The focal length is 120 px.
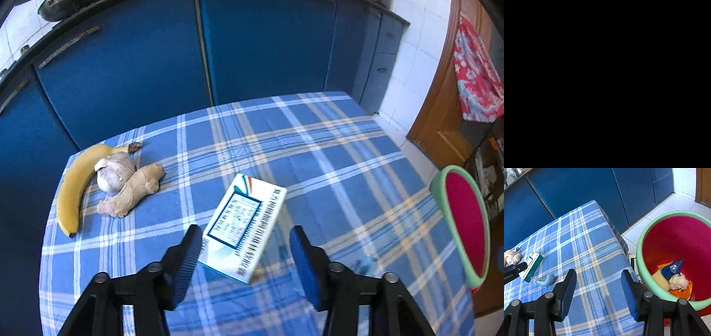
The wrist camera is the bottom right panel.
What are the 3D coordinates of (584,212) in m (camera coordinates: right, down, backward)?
(-0.077, -0.135, -0.385)

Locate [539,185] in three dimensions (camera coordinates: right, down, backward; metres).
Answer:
(-0.345, -0.334, -0.468)

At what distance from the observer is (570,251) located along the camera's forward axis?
29.0 cm

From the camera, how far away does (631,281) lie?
100 mm

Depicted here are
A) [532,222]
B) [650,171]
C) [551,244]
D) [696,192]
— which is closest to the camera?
[551,244]

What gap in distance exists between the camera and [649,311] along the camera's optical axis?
0.066 m

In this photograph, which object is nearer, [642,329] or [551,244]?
[642,329]

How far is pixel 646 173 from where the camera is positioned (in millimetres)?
779

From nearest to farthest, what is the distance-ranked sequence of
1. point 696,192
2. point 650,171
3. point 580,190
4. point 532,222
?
point 532,222
point 580,190
point 650,171
point 696,192

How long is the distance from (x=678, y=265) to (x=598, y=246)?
0.291 m

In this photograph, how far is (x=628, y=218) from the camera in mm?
962

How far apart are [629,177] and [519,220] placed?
77.3cm

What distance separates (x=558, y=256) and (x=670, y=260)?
383 mm

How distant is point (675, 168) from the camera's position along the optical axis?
87.3 centimetres

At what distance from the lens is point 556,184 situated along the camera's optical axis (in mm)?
515

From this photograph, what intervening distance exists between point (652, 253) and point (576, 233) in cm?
23.2

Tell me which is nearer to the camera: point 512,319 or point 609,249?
point 512,319

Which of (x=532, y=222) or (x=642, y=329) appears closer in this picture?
(x=642, y=329)

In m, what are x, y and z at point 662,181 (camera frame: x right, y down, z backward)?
(0.547, -0.668, -0.923)

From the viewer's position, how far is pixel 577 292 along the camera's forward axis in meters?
0.216

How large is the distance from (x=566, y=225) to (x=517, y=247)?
255mm

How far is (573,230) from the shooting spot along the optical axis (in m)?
0.336

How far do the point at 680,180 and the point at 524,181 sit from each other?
138.6 centimetres
